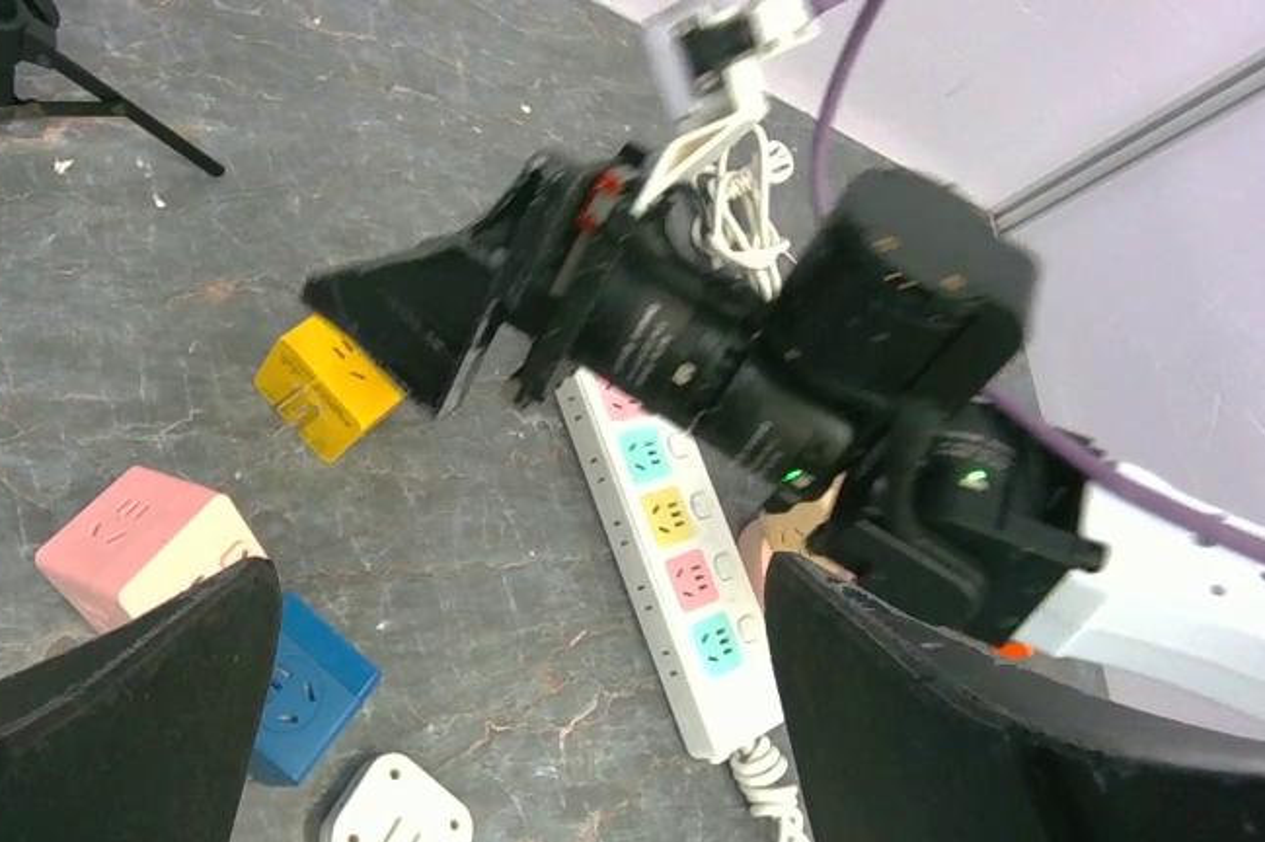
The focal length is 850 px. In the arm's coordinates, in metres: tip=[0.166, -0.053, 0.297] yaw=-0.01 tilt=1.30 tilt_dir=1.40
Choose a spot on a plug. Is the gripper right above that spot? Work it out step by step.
Plug: at (398, 829)
Where the gripper would land: (203, 717)
Gap right in the picture ≈ 0.090 m
Gap up in the picture ≈ -0.048 m
Picture right, in the arm's axes = (cos(yaw), sin(yaw)) = (cos(-0.01), sin(-0.01)) = (1.000, -0.010)
Picture up, in the arm's axes = (-sin(yaw), cos(yaw)) = (0.010, 1.000)
Move = gap right × picture right + gap up × picture up = 0.090 × (1.000, -0.010) + (-0.048) × (0.010, 1.000) = (0.090, -0.049) m
Target = tip + move = (0.166, -0.053) + (0.090, -0.049) = (0.256, -0.102) m
Length of the move = √(0.090² + (-0.049)²) = 0.102 m
Lined up (within 0.02 m)? 0.102 ≥ 0.02, so no
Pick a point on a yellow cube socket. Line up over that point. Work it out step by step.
Yellow cube socket: at (324, 384)
Where the gripper would land: (203, 717)
Gap right in the picture ≈ 0.026 m
Gap up in the picture ≈ 0.149 m
Picture right, in the arm's axes = (cos(yaw), sin(yaw)) = (cos(-0.01), sin(-0.01)) = (1.000, -0.010)
Picture up, in the arm's axes = (-sin(yaw), cos(yaw)) = (0.010, 1.000)
Move = gap right × picture right + gap up × picture up = 0.026 × (1.000, -0.010) + 0.149 × (0.010, 1.000) = (0.027, 0.149) m
Target = tip + move = (0.166, -0.053) + (0.027, 0.149) = (0.193, 0.096) m
Length of the move = √(0.027² + 0.149²) = 0.151 m
Lined up to begin with (within 0.02 m)? 0.151 ≥ 0.02, so no
